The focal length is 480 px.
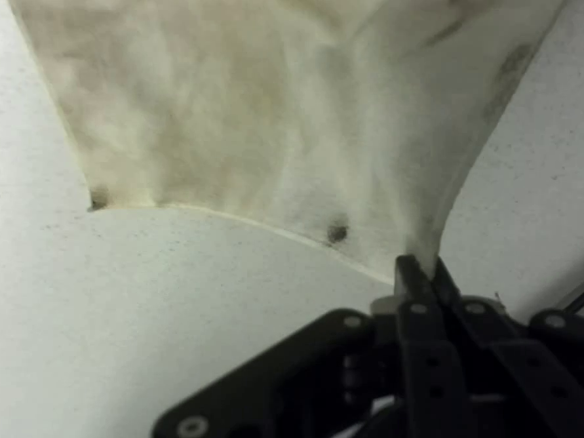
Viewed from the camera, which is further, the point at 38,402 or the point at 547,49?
the point at 38,402

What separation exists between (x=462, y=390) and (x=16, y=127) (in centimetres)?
28.9

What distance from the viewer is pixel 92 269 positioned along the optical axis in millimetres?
377

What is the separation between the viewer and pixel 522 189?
13.79 inches

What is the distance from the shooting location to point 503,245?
15.43 inches

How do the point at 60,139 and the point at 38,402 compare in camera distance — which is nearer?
the point at 60,139

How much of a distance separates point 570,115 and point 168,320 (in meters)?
0.354

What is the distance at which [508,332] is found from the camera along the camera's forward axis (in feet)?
0.369

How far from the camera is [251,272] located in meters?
0.392

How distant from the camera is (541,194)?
0.355m

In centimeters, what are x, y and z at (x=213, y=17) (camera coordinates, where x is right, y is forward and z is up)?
(-3.9, 24.7, 10.1)

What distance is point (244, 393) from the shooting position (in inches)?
3.75

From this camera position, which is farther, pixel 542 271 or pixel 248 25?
pixel 542 271

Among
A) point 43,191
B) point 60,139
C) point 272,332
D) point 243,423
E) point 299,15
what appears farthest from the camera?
point 272,332

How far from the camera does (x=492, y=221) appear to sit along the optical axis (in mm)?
371

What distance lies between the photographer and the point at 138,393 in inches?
20.28

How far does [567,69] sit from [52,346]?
1.512ft

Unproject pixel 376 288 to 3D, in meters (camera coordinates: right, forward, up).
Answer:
(0.075, 0.420, -0.061)

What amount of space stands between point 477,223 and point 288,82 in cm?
20.3

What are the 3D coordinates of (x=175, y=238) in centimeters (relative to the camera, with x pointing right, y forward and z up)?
(-8.5, 35.9, -1.4)

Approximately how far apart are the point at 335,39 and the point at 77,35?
13.0 cm

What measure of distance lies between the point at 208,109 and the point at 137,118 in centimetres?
4.1

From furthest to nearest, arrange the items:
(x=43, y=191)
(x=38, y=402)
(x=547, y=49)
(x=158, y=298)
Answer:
(x=38, y=402) > (x=158, y=298) > (x=43, y=191) > (x=547, y=49)
